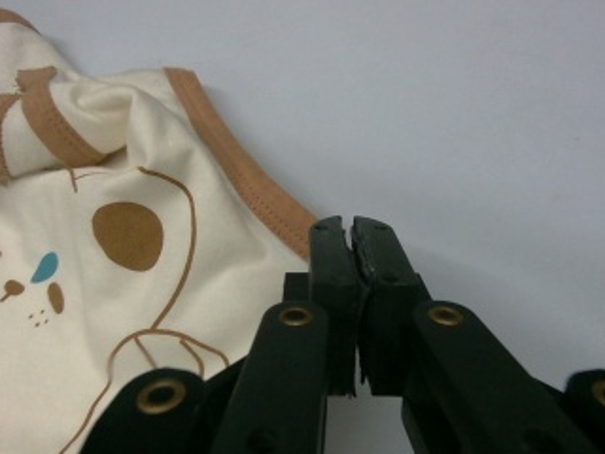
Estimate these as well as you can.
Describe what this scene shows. A cream garment with brown trim and a cartoon animal print lies partly bunched up on a plain, pale surface. A black gripper with brass-coloured joints reaches in from the bottom, its fingertips by the garment's edge. The right side of the surface is mostly empty.
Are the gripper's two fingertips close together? Yes, nearly touching.
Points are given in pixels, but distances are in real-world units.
Between the spot at <405, 356> and the spot at <537, 167>, what's the distance? About 4.7 inches apart.
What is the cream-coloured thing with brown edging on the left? A piece of clothing, possibly a baby garment.
I'd like to know which is nearer the camera: the bodysuit at <55, 313> or the spot at <537, 167>. I'd say the bodysuit at <55, 313>.
Any idea how far the spot at <224, 184> is from the bodysuit at <55, 313>? My estimate is 2.7 inches.
